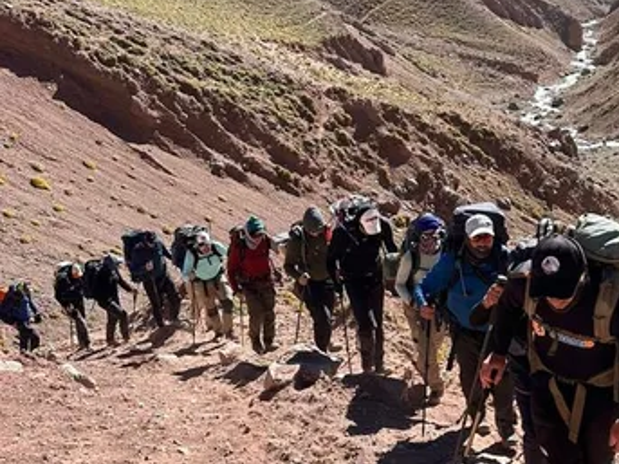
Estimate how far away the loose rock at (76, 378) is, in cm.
923.4
